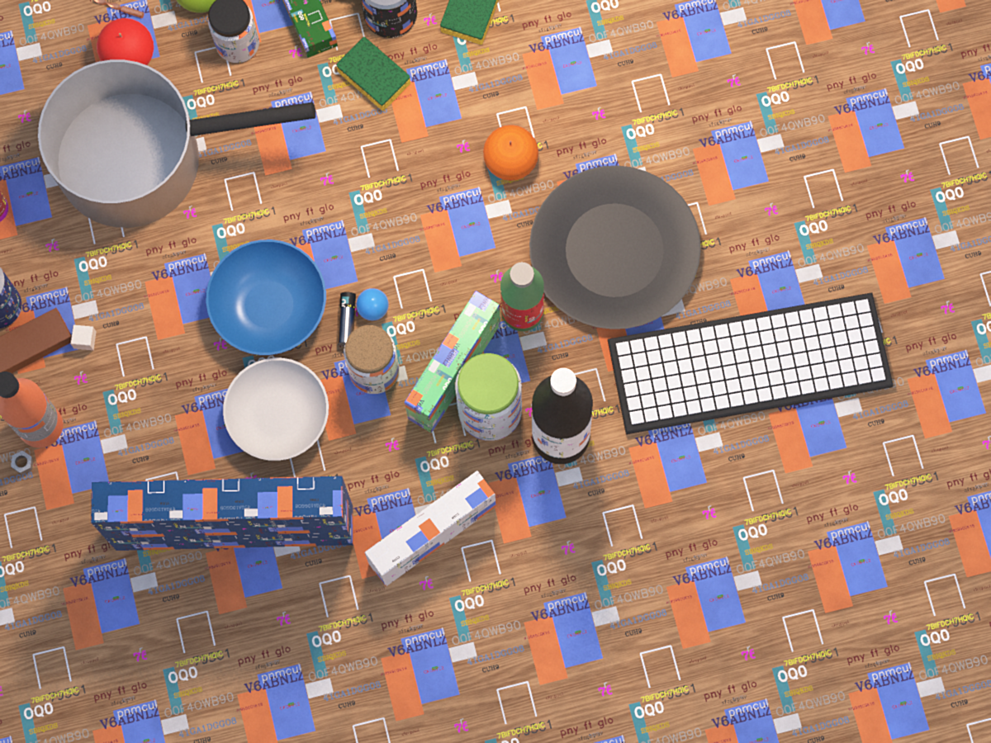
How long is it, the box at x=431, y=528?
about 0.18 meters
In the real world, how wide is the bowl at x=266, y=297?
about 0.16 meters
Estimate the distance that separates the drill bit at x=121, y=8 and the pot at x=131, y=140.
about 0.19 meters
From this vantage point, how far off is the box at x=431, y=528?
about 3.16 meters
